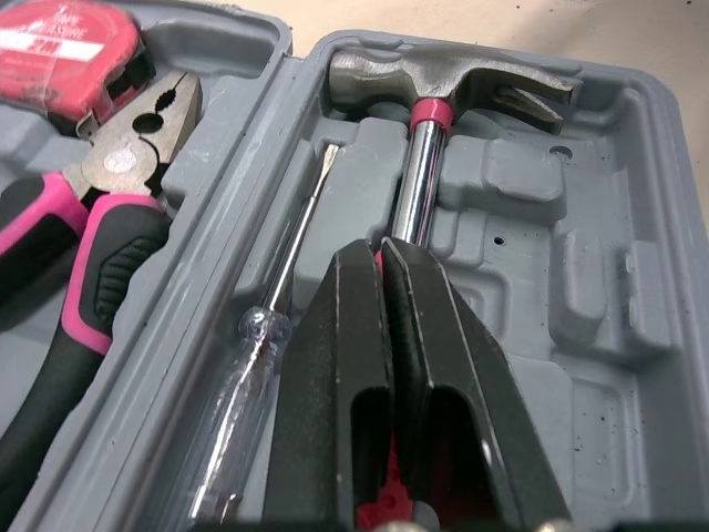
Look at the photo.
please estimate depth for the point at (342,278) ~7.9 centimetres.
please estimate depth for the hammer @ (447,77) ~13.8 centimetres.
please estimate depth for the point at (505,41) ~20.6 centimetres.
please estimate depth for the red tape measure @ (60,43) ~14.5 centimetres.
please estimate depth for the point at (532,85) ~13.8 centimetres.
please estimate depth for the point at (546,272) ~12.0 centimetres.
